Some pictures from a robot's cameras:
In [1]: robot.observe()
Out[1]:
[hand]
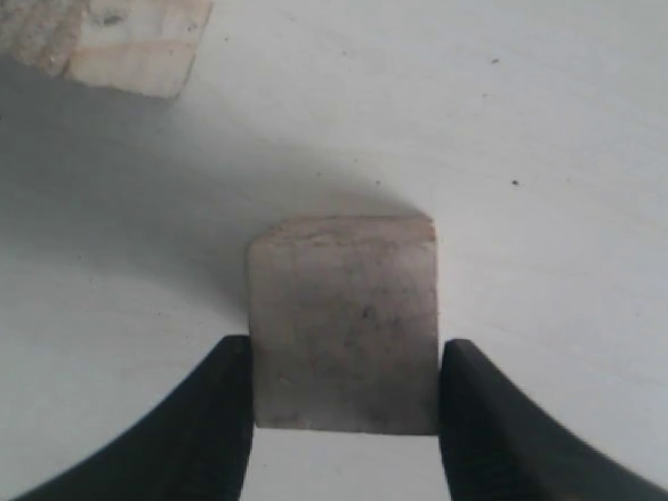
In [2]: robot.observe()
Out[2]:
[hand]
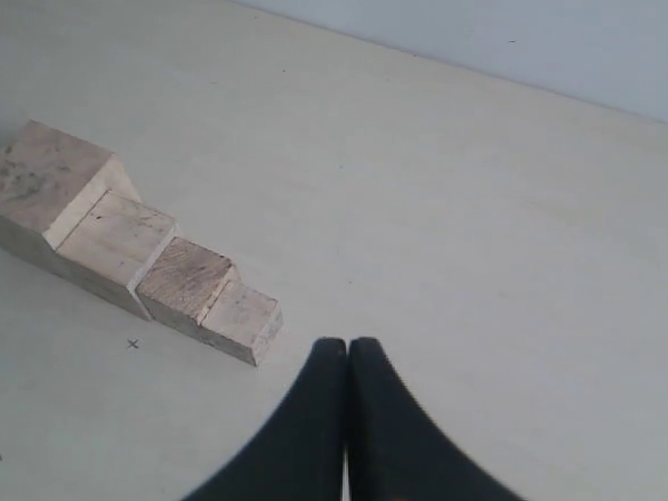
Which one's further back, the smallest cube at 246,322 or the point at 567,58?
The point at 567,58.
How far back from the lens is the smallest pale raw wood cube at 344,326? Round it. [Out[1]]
4 inches.
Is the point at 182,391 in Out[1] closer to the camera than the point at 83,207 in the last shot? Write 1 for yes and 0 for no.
1
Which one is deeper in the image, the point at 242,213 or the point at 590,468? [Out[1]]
The point at 242,213.
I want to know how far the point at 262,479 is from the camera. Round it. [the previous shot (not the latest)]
3 inches.
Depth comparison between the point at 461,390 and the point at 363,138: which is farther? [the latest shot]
The point at 363,138.
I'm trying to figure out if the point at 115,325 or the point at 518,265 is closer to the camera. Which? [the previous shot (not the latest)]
The point at 518,265.
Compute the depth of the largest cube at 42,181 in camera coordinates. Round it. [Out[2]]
16 inches.
